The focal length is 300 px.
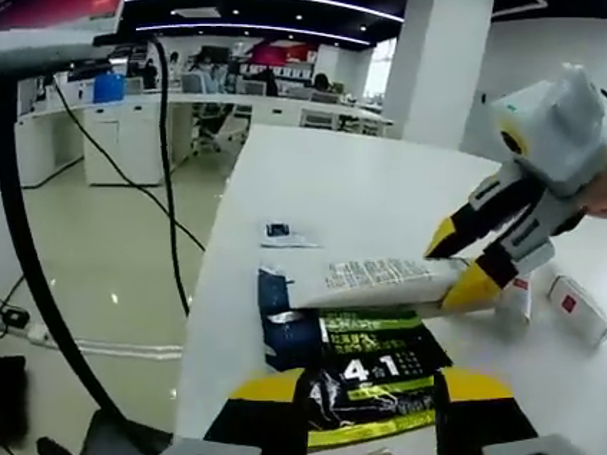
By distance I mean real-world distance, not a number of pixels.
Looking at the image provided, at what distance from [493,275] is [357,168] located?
1.586 ft

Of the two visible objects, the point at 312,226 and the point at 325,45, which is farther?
the point at 325,45

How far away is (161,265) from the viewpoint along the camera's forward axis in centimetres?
144.9

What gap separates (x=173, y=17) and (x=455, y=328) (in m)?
6.818

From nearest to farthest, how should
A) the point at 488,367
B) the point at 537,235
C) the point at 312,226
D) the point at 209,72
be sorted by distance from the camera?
the point at 537,235 < the point at 488,367 < the point at 312,226 < the point at 209,72

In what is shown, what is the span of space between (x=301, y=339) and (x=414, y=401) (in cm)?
7.4

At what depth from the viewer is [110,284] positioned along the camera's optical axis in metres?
1.257

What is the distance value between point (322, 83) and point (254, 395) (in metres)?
4.133

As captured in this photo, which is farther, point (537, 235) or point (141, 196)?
point (141, 196)

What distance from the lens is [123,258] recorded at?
145.5cm

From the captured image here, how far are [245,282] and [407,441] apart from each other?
16.7cm

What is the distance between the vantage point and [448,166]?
823 mm

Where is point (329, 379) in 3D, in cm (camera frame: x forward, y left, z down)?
(14.7, -1.1, 8.1)

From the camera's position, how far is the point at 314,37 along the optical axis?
5.211 meters

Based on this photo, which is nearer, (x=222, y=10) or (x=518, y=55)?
(x=518, y=55)

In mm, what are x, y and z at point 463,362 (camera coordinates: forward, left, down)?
(171, -106, 95)

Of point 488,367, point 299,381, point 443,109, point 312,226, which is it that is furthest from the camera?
point 443,109

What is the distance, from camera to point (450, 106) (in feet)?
8.240

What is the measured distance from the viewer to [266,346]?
0.172 meters

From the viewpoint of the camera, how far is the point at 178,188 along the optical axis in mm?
2448

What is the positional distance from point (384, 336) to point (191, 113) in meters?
3.384

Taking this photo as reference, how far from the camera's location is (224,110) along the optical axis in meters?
3.453

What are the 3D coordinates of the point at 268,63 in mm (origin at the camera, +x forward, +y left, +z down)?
(4440, 692, -2664)
